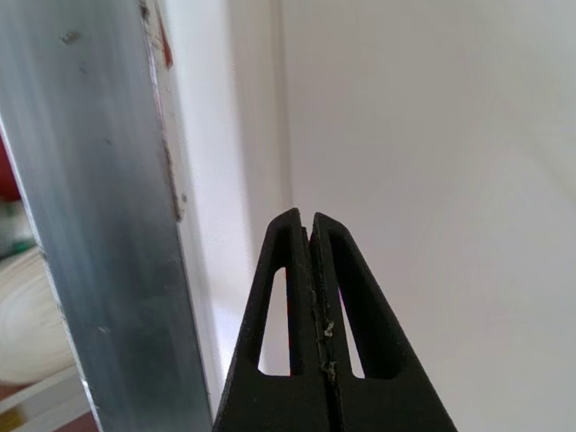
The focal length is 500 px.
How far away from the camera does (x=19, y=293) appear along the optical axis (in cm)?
65.1

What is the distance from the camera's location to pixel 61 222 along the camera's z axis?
0.384 metres

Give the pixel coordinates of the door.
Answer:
(94, 195)

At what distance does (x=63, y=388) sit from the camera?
26.69 inches

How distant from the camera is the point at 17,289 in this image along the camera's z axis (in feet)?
2.122
